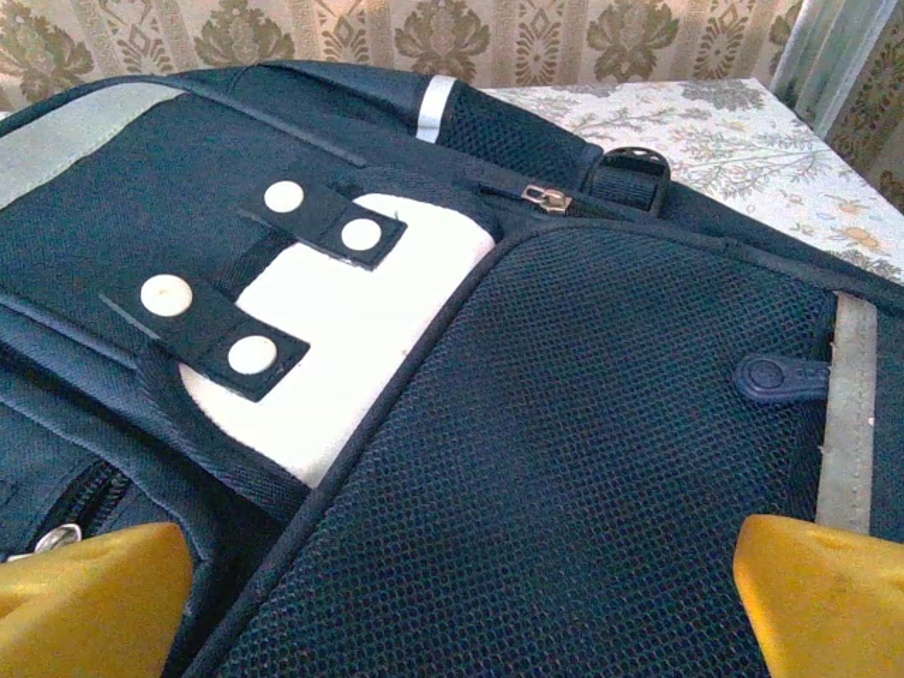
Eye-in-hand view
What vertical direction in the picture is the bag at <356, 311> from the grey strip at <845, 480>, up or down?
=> up
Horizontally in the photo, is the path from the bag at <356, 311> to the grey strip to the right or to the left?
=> right
